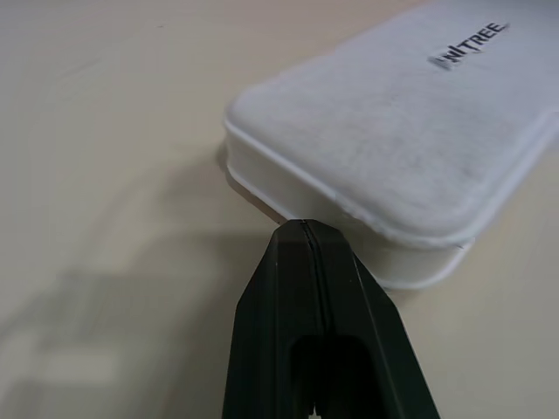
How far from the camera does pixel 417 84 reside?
0.375 feet

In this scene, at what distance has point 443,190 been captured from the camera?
81 mm

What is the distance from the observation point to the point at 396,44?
0.434 feet

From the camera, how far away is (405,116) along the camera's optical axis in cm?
10.2

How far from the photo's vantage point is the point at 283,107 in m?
0.10

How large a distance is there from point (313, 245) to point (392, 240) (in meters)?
0.02

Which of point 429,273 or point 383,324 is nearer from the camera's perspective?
point 383,324

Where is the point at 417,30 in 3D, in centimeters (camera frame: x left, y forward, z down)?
(-5.7, 14.1, -7.5)

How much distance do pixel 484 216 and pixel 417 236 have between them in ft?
0.06

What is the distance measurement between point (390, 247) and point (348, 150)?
27 mm

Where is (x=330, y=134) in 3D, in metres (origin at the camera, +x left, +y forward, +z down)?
(-0.014, 0.093, -0.021)

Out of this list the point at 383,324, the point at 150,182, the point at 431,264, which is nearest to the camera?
the point at 383,324

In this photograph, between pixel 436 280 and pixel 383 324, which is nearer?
pixel 383 324

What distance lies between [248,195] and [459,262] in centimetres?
7.1

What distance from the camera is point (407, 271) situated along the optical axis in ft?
0.29

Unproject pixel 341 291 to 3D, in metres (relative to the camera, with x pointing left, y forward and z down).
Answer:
(-0.011, 0.063, 0.015)

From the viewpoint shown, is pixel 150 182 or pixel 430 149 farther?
pixel 150 182

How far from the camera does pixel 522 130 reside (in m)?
0.10

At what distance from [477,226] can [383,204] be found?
0.075ft

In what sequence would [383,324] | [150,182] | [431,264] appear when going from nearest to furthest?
1. [383,324]
2. [431,264]
3. [150,182]

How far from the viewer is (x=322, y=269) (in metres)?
0.07

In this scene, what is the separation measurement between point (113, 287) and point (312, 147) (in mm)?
71

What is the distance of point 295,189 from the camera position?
3.64 inches
